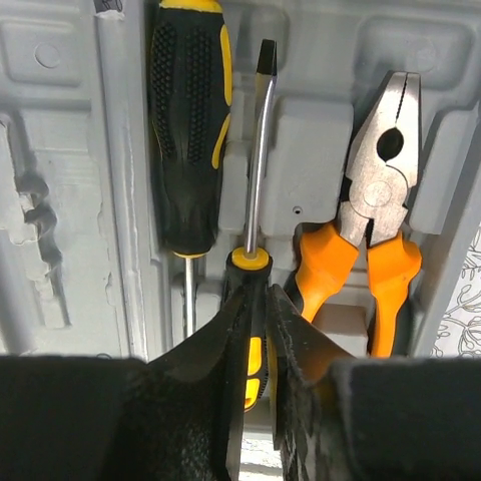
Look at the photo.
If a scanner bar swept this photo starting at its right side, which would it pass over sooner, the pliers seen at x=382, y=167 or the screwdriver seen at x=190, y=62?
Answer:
the pliers
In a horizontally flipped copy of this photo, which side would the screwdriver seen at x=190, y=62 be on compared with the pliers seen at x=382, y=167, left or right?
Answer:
right
